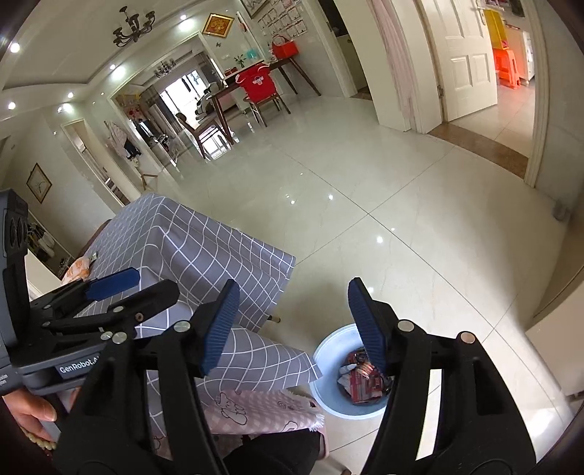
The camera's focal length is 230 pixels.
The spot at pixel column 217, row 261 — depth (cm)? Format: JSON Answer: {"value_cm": 40.4}
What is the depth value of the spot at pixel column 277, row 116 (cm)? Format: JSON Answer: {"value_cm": 296.7}
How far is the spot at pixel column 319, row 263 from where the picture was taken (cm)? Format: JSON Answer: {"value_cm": 98.2}
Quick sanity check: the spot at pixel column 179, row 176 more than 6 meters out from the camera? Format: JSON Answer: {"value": false}
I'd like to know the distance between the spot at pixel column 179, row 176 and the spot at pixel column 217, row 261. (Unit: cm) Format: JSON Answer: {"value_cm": 323.7}
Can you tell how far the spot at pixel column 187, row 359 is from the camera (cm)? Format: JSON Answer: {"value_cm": 6.2}
